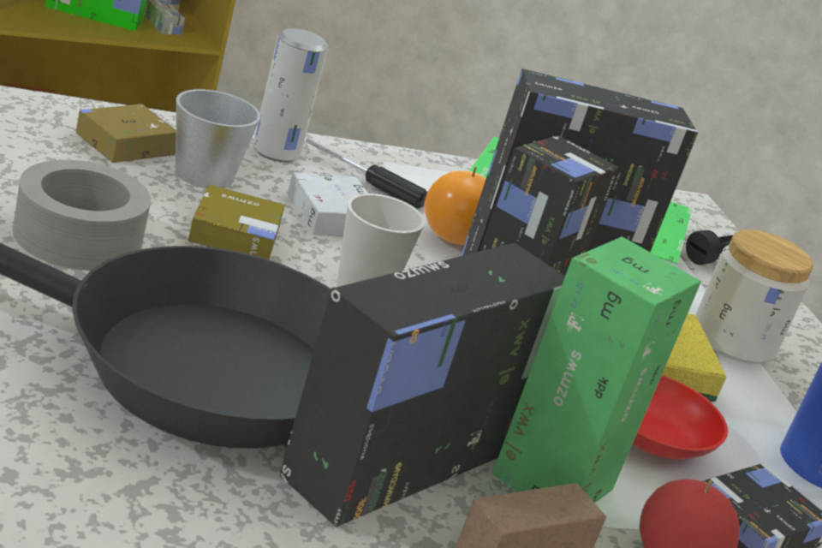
(1) In this picture, how far from the camera is the pan at <193, 336>?
Solution: 1.08 meters.
(2) I want to know how far the cup at <211, 141> is from the camera.
Solution: 1.29 meters.
(3) Estimate the camera's range to the can at <289, 94>.
Solution: 1.39 meters.
(4) Identify whichever of point <236, 100> and the box at <416, 378> lies farther from the camera.
Solution: Point <236, 100>.
(5) does point <194, 230> exceed 3 meters in distance from the camera
True or false?
Solution: False.
(6) Camera distance of point <375, 250>?
Solution: 1.16 meters.
